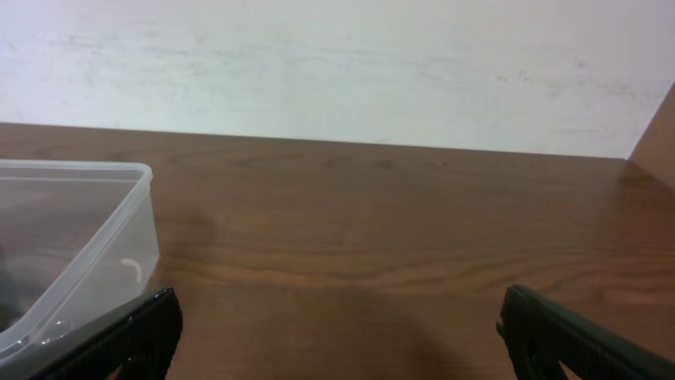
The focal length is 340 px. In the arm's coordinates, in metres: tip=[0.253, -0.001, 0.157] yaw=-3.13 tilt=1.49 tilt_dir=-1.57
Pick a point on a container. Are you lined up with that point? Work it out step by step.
Container: at (78, 235)
Going straight down, the gripper lands: below the picture
Error right in the picture: about -0.264 m
Error up in the picture: about 0.218 m
Picture right, in the arm's axes = (cos(yaw), sin(yaw)) = (cos(-3.13), sin(-3.13)) = (-1.000, -0.012)
Picture up, in the arm's axes = (-sin(yaw), cos(yaw)) = (0.012, -1.000)
Move = error right * picture right + error up * picture up = -0.264 * (-1.000, -0.012) + 0.218 * (0.012, -1.000) = (0.267, -0.215) m
New position = tip + move = (0.253, -0.001) + (0.267, -0.215) = (0.520, -0.216) m
Length of the move = sqrt(0.267^2 + (-0.215)^2) = 0.343 m
Lined up (within 0.02 m)? 0.343 >= 0.02, so no
